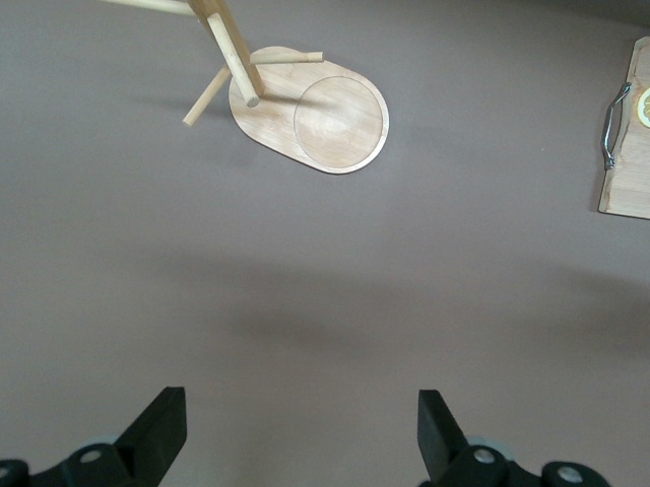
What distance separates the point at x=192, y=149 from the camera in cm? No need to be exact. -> about 53 cm
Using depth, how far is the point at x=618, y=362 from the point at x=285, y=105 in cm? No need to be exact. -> about 62 cm
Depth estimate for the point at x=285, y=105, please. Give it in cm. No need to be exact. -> about 52 cm
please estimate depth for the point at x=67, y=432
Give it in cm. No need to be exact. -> about 58 cm
